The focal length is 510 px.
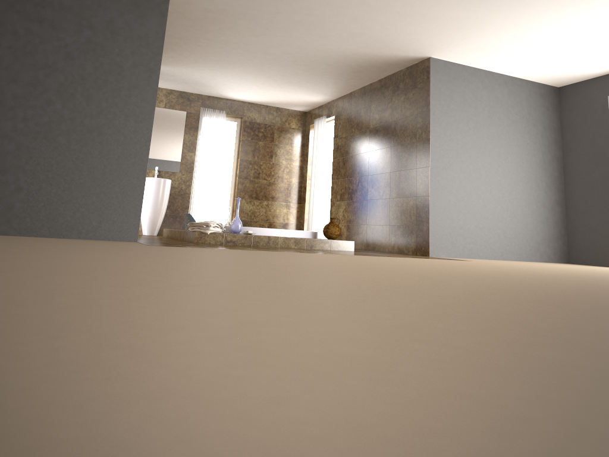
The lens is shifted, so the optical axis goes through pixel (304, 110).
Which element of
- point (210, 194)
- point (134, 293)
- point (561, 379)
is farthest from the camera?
point (210, 194)

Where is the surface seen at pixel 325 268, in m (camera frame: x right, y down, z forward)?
(0.11, 0.83, 2.69)

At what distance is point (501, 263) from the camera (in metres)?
5.15

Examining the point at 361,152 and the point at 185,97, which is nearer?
the point at 361,152

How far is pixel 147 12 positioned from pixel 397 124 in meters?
3.65

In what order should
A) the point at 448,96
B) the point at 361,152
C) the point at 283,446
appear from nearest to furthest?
the point at 283,446, the point at 448,96, the point at 361,152

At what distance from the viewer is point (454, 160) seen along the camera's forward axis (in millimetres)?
6510

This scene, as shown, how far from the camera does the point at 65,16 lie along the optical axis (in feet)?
16.0

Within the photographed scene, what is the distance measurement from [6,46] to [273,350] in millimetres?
4797

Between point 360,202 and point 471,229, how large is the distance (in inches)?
70.4

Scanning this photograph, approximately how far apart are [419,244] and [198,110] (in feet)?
15.3

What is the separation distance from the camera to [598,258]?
6617mm

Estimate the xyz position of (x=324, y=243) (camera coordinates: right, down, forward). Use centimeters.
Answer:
(24, 161, 622)

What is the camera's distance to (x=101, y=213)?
15.4 feet

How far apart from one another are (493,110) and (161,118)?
212 inches

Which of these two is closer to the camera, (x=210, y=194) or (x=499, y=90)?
(x=499, y=90)

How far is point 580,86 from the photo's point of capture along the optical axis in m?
7.25

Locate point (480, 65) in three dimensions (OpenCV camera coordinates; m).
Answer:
(2.34, -0.60, 6.86)

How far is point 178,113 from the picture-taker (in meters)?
9.00

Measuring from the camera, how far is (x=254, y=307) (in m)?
1.12

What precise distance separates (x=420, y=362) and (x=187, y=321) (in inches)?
16.5

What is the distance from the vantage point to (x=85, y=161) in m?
4.72
